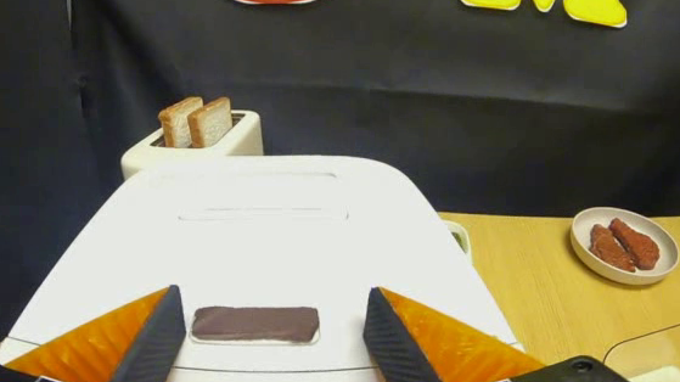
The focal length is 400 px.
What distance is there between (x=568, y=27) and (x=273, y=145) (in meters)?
0.551

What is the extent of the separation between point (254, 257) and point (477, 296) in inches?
4.57

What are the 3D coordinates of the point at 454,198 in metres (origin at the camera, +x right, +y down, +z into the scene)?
(0.200, 0.019, 0.661)

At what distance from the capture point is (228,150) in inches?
15.07

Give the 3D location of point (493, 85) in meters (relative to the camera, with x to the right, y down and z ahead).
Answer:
(0.250, -0.182, 0.568)

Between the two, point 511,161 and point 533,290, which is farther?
point 511,161

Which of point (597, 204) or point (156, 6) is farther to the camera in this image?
point (597, 204)

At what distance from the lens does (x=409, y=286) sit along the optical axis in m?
0.185

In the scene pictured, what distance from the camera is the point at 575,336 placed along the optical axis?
0.322 m

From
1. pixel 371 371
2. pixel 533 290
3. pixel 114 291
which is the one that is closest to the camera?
pixel 371 371

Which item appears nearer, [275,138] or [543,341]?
[543,341]

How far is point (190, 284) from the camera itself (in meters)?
0.179

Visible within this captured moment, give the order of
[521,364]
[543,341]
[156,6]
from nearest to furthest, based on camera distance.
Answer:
[521,364]
[543,341]
[156,6]

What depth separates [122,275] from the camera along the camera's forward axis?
175mm

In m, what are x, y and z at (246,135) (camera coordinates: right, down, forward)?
(-0.108, -0.072, 0.435)

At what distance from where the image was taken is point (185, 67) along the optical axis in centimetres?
56.8

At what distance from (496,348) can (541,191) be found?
2.040 feet

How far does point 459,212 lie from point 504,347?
0.583 m

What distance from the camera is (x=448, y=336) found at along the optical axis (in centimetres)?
12.3

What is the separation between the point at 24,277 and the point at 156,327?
657 millimetres

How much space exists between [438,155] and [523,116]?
164mm

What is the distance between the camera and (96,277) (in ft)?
0.553

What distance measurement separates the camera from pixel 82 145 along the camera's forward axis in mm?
587
